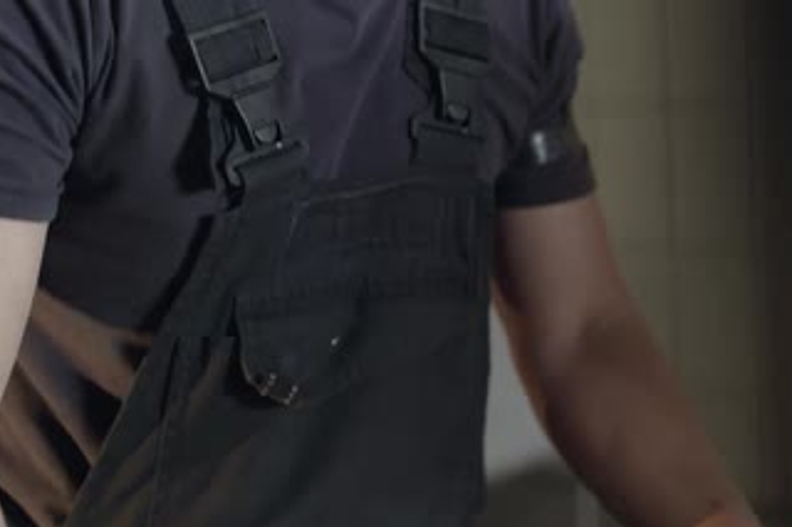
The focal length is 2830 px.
Does the metal clasp on strap at 246,95 surpass 0.022 m in width? yes
Can you estimate how long the metal clasp on strap at 246,95 is? Give it in metres. Reply in plain English. Around 0.11 m, longest side.
how far the metal clasp on strap at 246,95 from the chest pocket at 345,337
Give it in metres. Reply in plain English. ~0.21 m
